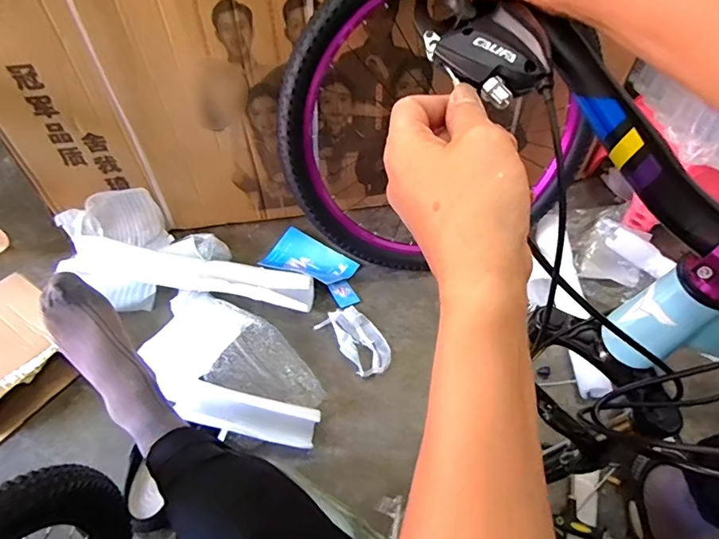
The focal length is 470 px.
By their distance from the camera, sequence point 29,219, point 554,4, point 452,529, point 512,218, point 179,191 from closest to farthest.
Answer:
1. point 452,529
2. point 512,218
3. point 554,4
4. point 179,191
5. point 29,219

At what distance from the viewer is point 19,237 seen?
3.973ft

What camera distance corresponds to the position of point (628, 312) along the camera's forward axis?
1.332 ft

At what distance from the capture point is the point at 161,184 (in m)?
1.105

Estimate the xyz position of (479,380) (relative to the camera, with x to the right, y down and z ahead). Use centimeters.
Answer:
(5.4, 5.1, 21.5)

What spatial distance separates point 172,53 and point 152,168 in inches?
11.52

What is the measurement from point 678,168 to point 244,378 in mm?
781

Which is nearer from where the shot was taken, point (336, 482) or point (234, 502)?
point (234, 502)

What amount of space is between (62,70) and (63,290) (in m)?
0.502

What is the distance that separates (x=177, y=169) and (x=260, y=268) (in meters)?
0.295

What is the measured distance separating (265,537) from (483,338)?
0.434 metres

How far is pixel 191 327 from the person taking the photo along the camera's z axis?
99.5 cm

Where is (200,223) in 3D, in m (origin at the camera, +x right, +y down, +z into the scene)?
(-0.402, -0.116, 1.198)

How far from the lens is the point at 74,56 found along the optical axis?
0.864m

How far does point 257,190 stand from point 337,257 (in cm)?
25.2

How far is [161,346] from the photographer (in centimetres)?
94.6

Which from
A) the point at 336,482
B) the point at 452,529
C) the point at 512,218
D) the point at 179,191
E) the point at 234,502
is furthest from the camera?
the point at 179,191

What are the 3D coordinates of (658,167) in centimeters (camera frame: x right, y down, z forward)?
(18.2, -6.2, 28.7)

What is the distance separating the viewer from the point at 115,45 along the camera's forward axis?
0.853m

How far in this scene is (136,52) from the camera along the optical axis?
0.862 meters

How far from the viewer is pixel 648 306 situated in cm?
38.7

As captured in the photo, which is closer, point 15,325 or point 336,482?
point 336,482

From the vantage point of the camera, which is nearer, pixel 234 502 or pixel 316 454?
pixel 234 502
